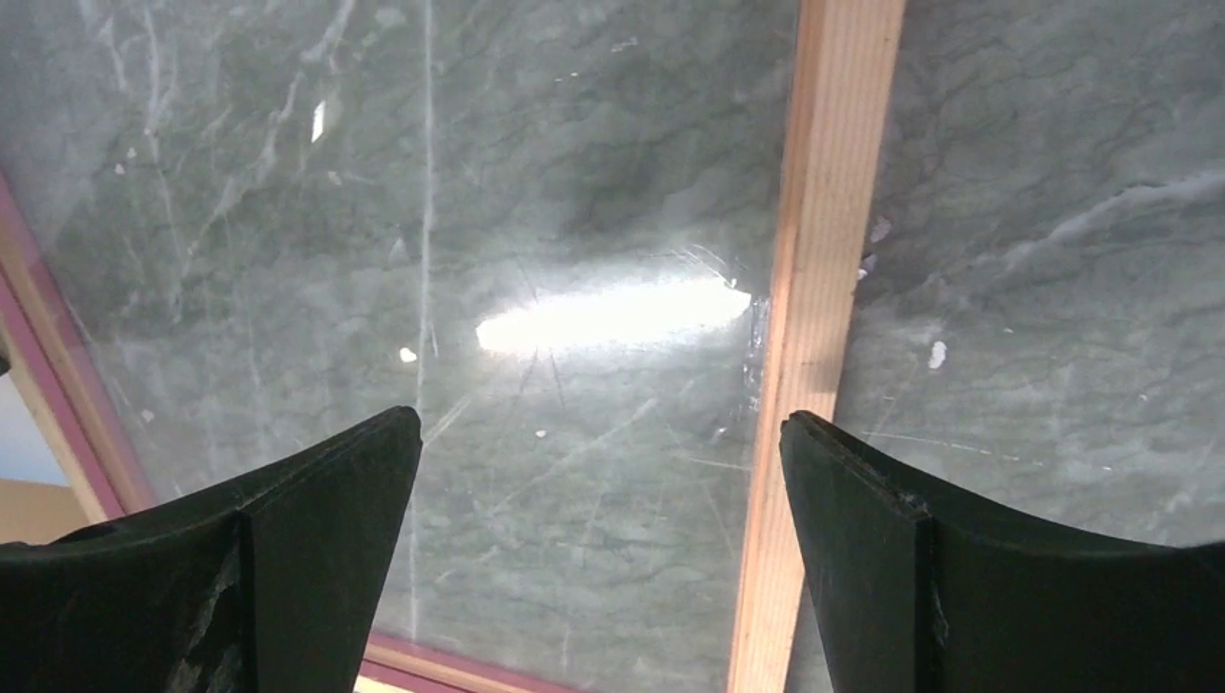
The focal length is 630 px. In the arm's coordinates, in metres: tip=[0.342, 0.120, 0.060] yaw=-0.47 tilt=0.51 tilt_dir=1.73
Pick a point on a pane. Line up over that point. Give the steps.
Pane: at (354, 234)
Going straight down, the gripper lands at: (657, 335)
Offset right in the image ≈ -0.103 m
Offset up in the image ≈ 0.025 m
Image right, in the arm's axes = (cos(yaw), sin(yaw)) = (cos(-0.47), sin(-0.47)) = (0.892, -0.453)
Image up, in the arm's axes = (-sin(yaw), cos(yaw)) = (0.453, 0.892)
Move = offset right × image right + offset up × image up = -0.103 × (0.892, -0.453) + 0.025 × (0.453, 0.892) = (-0.081, 0.069) m
Target = tip + move = (0.342, 0.120) + (-0.081, 0.069) = (0.261, 0.189) m
Length of the move = √((-0.081)² + 0.069²) = 0.106 m
Lined up to begin with (within 0.02 m)? 0.106 ≥ 0.02, so no
